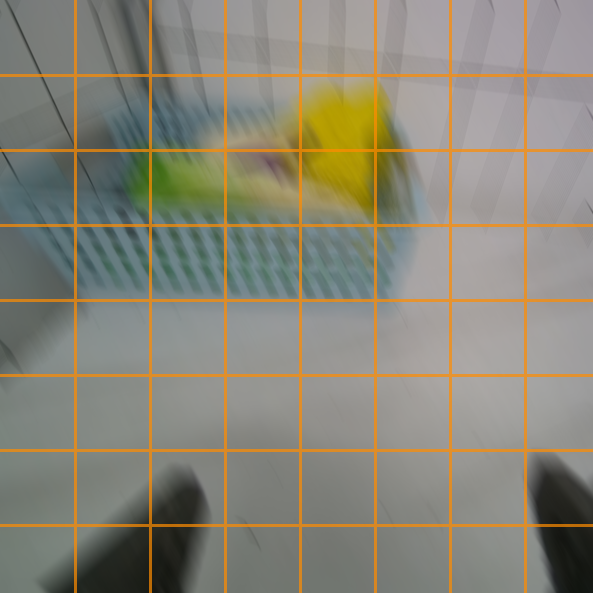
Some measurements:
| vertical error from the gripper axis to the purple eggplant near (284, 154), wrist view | 0.060 m up. |
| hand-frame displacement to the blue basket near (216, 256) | 0.093 m to the left, 0.002 m up and 0.170 m forward. |
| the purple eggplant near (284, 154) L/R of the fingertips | Left. |
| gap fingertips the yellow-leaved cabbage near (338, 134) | 0.309 m. |
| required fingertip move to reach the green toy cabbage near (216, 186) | 0.090 m to the left, 0.047 m up and 0.183 m forward. |
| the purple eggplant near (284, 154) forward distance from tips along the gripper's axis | 0.256 m. |
